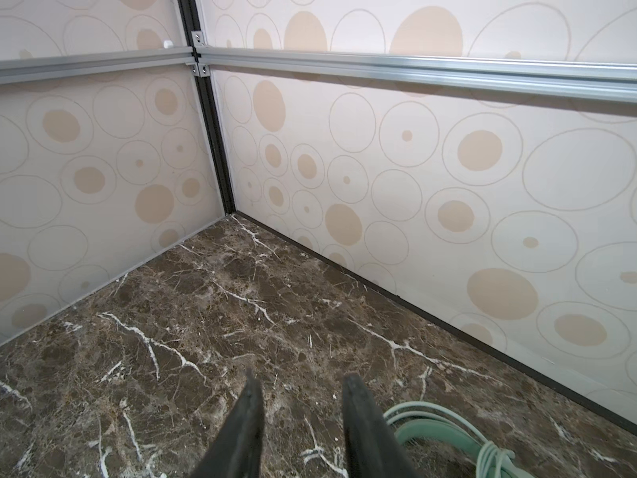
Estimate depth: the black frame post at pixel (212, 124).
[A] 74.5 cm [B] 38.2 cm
[A] 74.5 cm
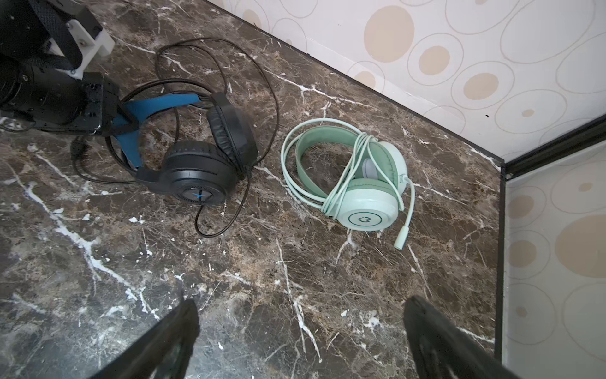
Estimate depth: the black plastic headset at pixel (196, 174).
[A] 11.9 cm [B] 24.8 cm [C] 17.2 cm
[B] 24.8 cm
